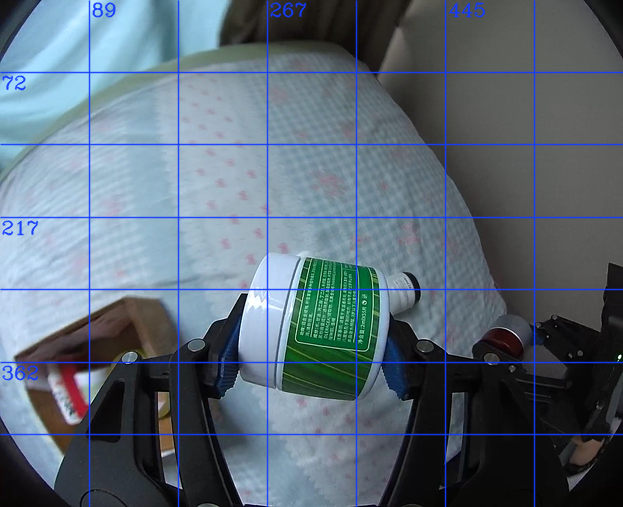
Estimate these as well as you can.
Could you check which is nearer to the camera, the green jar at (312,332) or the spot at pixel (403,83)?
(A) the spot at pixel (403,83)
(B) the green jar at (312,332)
(B) the green jar at (312,332)
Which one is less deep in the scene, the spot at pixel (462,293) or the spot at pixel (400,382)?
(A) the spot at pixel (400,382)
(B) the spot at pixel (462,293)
(A) the spot at pixel (400,382)
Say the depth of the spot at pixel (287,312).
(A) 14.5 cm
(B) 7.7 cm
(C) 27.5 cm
(B) 7.7 cm
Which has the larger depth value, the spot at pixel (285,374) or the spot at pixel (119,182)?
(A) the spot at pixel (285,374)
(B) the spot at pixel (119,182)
(B) the spot at pixel (119,182)
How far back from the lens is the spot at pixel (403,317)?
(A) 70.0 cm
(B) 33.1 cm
(B) 33.1 cm
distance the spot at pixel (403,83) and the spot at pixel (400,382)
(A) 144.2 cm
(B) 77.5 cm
(B) 77.5 cm
